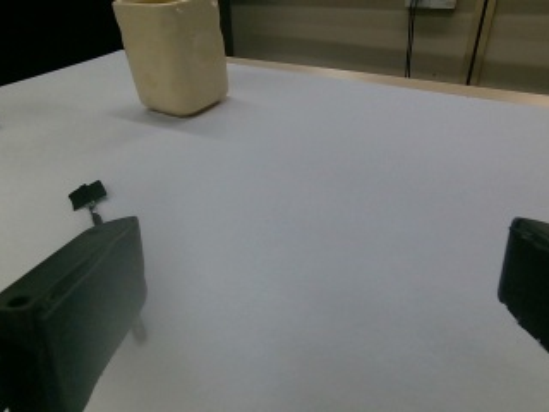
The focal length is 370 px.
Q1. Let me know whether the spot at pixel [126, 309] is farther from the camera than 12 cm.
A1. no

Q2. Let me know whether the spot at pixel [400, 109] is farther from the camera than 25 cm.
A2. yes

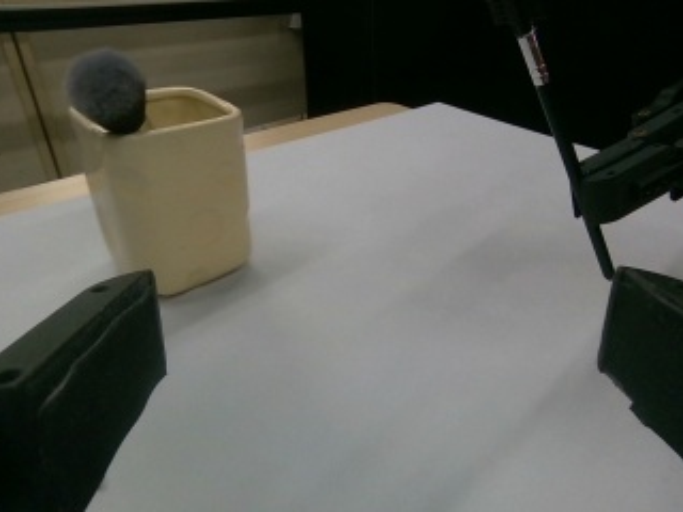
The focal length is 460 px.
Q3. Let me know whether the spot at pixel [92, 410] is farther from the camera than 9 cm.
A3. no

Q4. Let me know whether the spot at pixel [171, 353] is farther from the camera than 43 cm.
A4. no

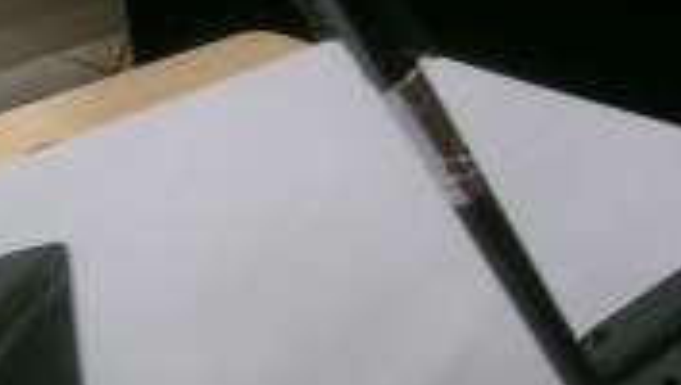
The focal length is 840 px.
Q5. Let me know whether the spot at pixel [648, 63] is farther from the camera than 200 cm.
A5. no

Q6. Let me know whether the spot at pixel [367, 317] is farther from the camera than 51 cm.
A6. no

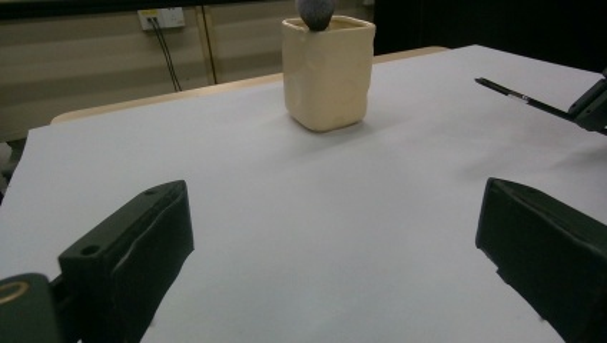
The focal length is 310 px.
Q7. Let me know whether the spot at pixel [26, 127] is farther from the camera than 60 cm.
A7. yes

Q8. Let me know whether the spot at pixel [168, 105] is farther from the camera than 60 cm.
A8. no

